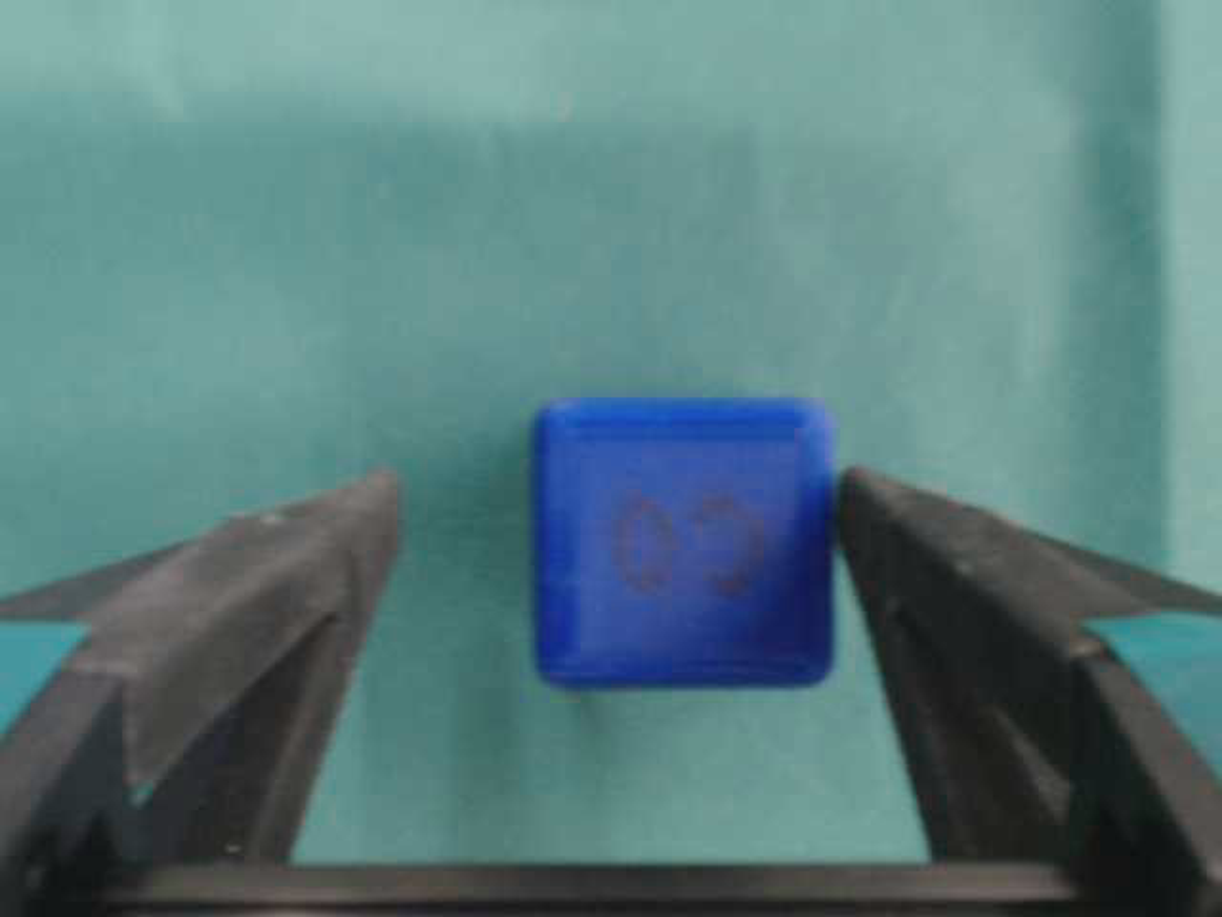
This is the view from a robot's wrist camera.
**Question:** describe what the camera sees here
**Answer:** A blue square block with faint markings on top sits on a green surface between two dark gripper fingers, closer to the right one.

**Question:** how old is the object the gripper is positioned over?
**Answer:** Can't tell its age from a photo.

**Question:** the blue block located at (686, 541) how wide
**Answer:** 3.8 cm

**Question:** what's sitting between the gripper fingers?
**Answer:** a blue block

